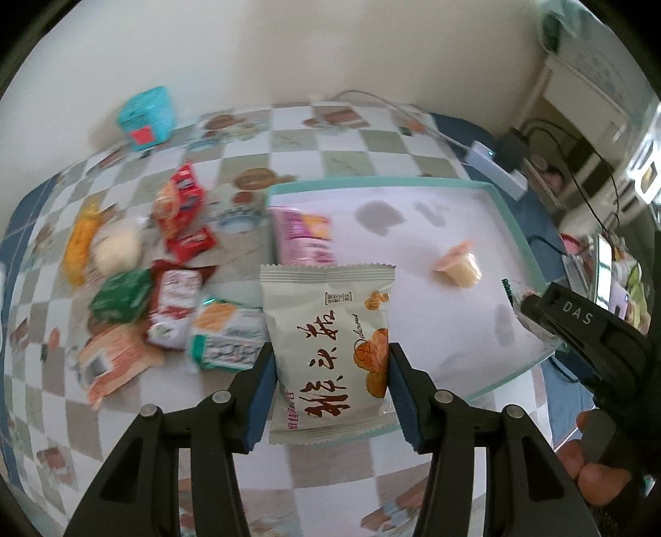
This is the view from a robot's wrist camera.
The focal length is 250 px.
If the camera pans left, does the green packet located at x=228, y=334 leave the frame earlier or later than whatever is at the centre right now?
1: later 2: earlier
1
Towing the green packet located at x=228, y=334 and the white packet located at x=326, y=316 away from the lens together, is the white packet located at x=326, y=316 the trailing one?
1: yes 2: no
1
If you ran a tape measure from the lens to each object, which of the green packet located at x=228, y=334 or the white packet located at x=326, y=316 would give the larger reading?
1: the green packet 2: the white packet
1
